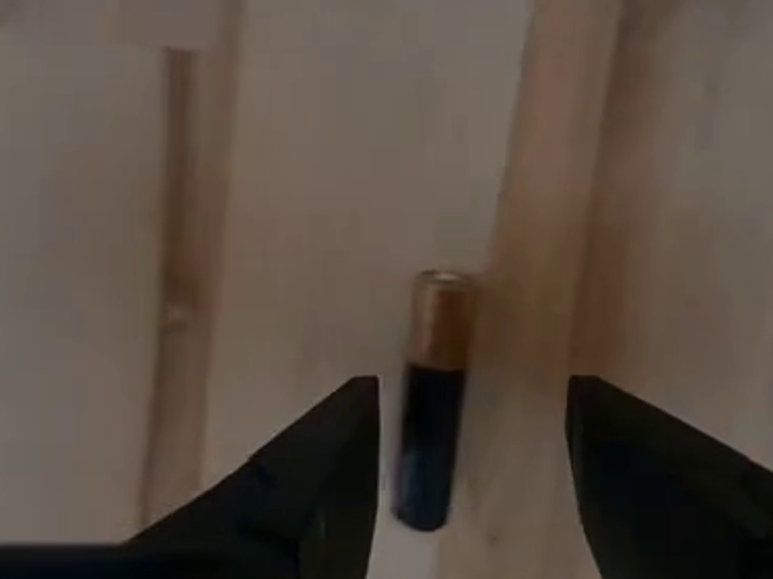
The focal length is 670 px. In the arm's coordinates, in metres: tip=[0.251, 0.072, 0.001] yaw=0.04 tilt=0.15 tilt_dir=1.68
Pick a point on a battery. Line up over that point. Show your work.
Battery: pixel (433, 404)
Going straight down, the gripper lands at: (467, 402)
Gap right in the picture ≈ -0.006 m
Gap up in the picture ≈ 0.000 m
Picture right, in the arm's axes = (cos(yaw), sin(yaw)) = (cos(0.04), sin(0.04)) = (0.999, 0.040)
Picture up, in the arm's axes = (-sin(yaw), cos(yaw)) = (-0.040, 0.999)
Move = gap right × picture right + gap up × picture up = -0.006 × (0.999, 0.040) + 0.000 × (-0.040, 0.999) = (-0.006, 0.000) m
New position = tip + move = (0.251, 0.072) + (-0.006, 0.000) = (0.245, 0.072) m
Distance to move = √((-0.006)² + 0.000²) = 0.006 m
Lined up before the move (within 0.02 m)? 0.006 < 0.02, so yes
